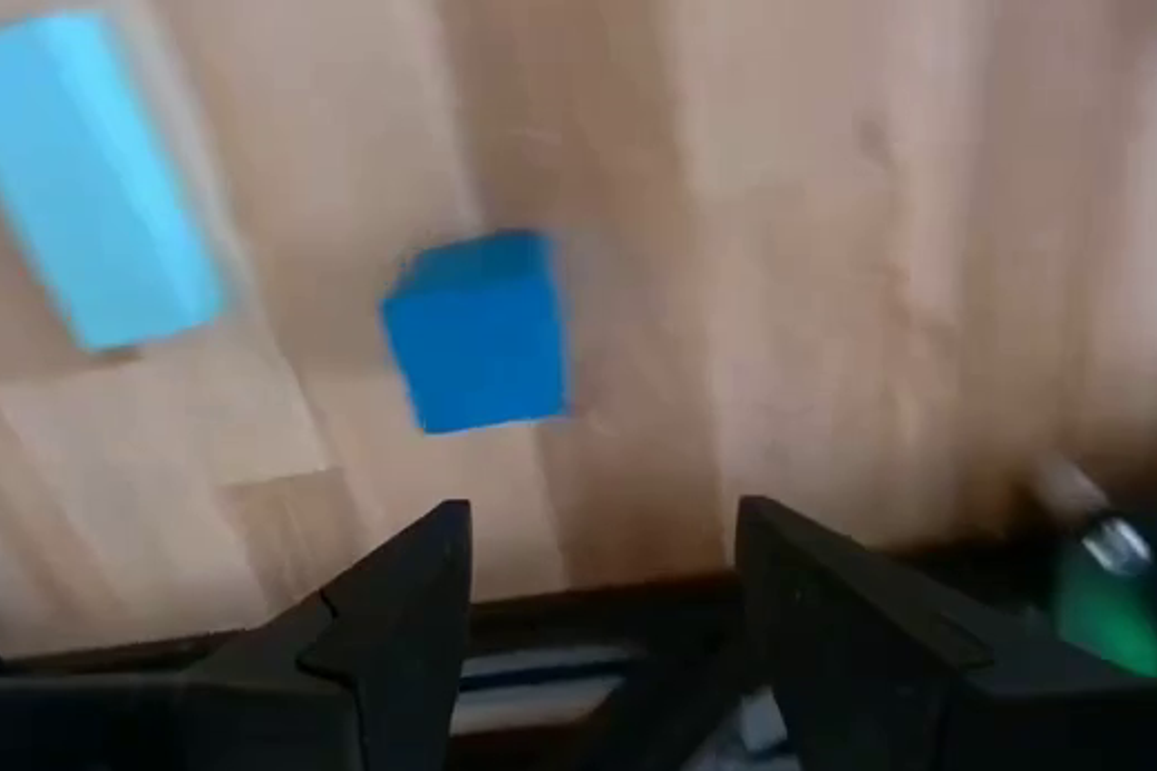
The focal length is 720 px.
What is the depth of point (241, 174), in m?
0.155
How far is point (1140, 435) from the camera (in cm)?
17.8
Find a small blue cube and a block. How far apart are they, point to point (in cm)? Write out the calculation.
Small blue cube: pixel (469, 308), depth ≈ 13.3 cm
Block: pixel (27, 85), depth ≈ 13.2 cm
Offset in the image plane ≈ 9.2 cm
Depth offset = 13.3 − 13.2 = 0.1 cm
Distance = √(offset in the image plane² + depth offset²) = √(9.2² + 0.1²) = 9.2 cm
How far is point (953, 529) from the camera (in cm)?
19.4
